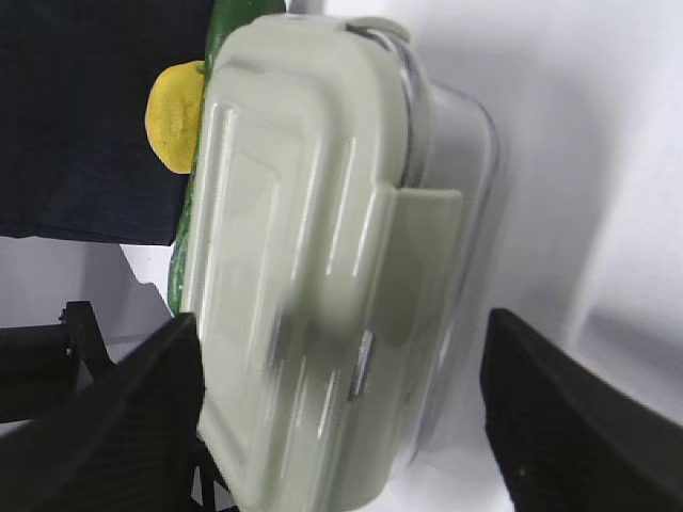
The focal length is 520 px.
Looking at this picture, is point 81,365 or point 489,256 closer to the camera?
point 489,256

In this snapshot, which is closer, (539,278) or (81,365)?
(539,278)

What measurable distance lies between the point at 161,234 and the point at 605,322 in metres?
0.308

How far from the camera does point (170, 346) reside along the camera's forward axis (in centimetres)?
10.0

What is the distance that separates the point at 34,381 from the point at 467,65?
0.562 m

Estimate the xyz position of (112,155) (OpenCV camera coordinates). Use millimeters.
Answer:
(-141, -50, 322)

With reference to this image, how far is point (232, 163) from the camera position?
0.158 meters

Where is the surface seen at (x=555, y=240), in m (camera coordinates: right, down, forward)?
(0.053, 0.001, 0.132)

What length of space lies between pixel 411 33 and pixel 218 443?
146 mm

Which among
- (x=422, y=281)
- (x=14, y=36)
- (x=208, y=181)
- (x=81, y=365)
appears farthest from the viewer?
(x=81, y=365)

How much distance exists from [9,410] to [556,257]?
23.30 inches

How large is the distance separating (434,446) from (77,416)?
0.121 metres

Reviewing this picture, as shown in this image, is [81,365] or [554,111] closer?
[554,111]

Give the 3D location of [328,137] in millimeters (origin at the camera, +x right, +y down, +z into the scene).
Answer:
(-3, -22, 115)

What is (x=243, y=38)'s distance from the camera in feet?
0.514

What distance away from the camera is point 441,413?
0.166 m

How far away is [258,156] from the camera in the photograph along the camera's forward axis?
0.143 metres

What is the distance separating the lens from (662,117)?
0.111m

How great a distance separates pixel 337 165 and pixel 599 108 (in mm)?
63

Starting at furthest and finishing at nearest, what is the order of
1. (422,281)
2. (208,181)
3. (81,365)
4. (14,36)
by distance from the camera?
(81,365)
(14,36)
(208,181)
(422,281)

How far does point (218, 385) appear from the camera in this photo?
168 millimetres

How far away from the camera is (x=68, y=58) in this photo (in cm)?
28.4

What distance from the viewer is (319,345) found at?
123mm
